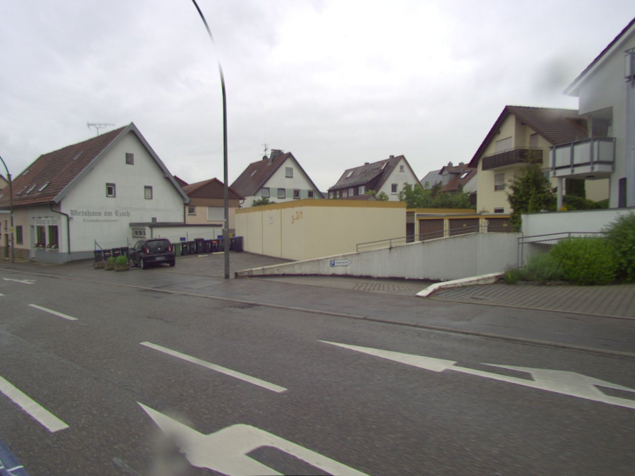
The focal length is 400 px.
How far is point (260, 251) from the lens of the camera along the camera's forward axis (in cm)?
2421

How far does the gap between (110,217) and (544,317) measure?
30.2 meters

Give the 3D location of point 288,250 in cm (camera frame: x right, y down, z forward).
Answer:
(-150, 65, 2043)

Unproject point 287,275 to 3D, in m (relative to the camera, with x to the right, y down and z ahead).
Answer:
(-1.11, 1.31, 14.31)

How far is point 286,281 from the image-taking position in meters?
12.9

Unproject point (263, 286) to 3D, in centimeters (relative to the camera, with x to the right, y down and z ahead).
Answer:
(-160, 140, 1172)

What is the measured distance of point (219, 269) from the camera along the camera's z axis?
1766 centimetres

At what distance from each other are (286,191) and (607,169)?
109 ft

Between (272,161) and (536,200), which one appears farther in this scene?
(272,161)

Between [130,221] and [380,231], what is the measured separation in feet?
68.4

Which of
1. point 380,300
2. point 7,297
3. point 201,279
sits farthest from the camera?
point 201,279

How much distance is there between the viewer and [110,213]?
2955 cm

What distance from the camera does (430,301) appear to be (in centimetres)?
859

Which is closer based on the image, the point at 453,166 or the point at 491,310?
the point at 491,310

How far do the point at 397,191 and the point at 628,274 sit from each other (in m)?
38.6

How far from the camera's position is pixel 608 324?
650 cm

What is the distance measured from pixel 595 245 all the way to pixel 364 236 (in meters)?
10.1

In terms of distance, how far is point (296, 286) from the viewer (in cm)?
1146

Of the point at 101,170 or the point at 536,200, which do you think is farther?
the point at 101,170

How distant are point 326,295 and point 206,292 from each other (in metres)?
3.73

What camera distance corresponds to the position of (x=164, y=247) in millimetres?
19518

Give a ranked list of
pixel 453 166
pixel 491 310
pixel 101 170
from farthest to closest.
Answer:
1. pixel 453 166
2. pixel 101 170
3. pixel 491 310

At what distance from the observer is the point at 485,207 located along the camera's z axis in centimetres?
3489
